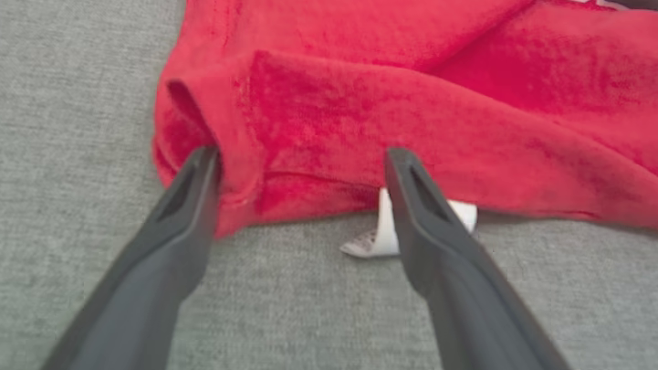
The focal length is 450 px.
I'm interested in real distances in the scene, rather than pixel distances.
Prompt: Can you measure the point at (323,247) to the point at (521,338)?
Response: 6.6 centimeters.

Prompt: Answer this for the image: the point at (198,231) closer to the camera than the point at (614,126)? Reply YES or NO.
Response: YES.

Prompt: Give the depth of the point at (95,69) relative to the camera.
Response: 13.6 centimeters.

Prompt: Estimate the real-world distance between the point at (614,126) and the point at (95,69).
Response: 17.8 centimeters.

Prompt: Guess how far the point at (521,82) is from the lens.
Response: 15.9 centimeters.

